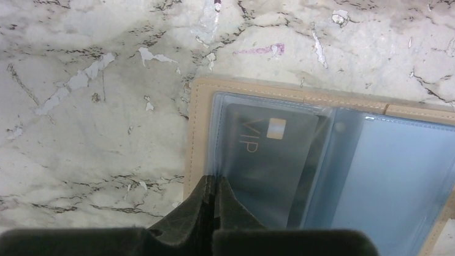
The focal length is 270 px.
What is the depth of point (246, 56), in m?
0.139
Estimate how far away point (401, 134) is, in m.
0.141
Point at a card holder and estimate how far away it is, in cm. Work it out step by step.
Pixel: (328, 167)
Endpoints: (207, 164), (445, 203)
Apparent span = √((445 - 207)² + (203 - 164)²) = 241 px
Physical span ≈ 14.3 cm
Depth = focal length · physical span / apparent span = 270 · 14.3 / 241 = 16.0 cm
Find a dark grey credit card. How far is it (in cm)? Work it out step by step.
Pixel: (268, 134)
Endpoints: (222, 148), (301, 173)
Apparent span = √((301 - 222)² + (173 - 148)²) = 83 px
Physical span ≈ 4.9 cm
Depth = focal length · physical span / apparent span = 270 · 4.9 / 83 = 15.9 cm
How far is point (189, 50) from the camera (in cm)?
13.9
